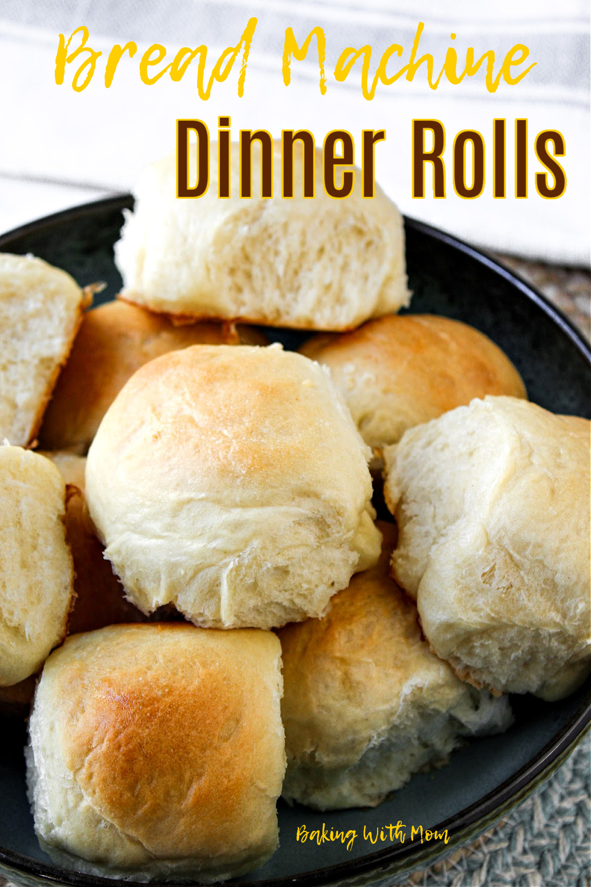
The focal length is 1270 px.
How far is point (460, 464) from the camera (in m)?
0.30
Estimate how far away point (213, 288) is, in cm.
34.3
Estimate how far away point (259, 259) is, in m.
0.35
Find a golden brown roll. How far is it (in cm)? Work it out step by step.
Position in the image: (232, 486)
Opposite edges: (123, 390), (344, 585)
Span in the image = √((344 - 123)² + (585 - 390)²) = 295 px
True span ≈ 6.7 cm
Distance from the camera = focal length × true span / span in the image = 1270 × 6.7 / 295 = 28.8 cm
